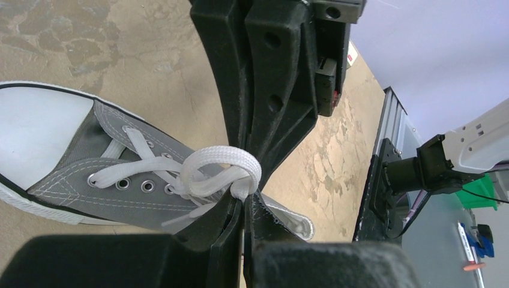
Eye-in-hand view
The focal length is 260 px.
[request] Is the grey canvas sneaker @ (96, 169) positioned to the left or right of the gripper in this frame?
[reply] left
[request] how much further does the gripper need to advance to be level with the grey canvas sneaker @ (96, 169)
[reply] roughly 1.6 cm
